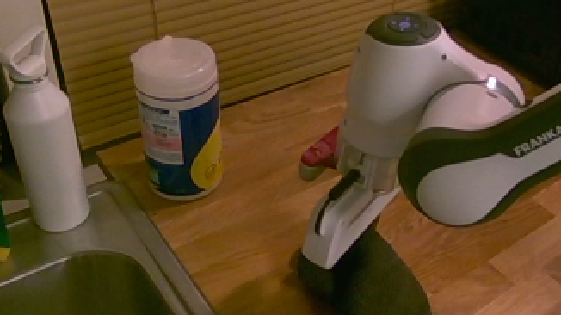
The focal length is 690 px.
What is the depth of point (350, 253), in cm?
80.2
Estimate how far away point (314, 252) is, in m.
0.712
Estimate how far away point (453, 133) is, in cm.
57.9
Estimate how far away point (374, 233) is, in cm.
82.8
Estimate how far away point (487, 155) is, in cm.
55.7
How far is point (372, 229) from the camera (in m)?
0.816
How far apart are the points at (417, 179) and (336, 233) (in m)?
0.144
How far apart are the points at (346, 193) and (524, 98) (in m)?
0.202
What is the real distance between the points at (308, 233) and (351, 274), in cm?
15.1
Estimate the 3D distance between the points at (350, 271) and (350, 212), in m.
0.164
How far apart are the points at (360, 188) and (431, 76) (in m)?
0.152
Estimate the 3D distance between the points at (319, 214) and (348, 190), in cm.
4.0
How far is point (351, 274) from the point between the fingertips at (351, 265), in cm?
2.2
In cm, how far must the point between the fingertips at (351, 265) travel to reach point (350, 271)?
2.4
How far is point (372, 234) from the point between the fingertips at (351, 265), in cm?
5.7
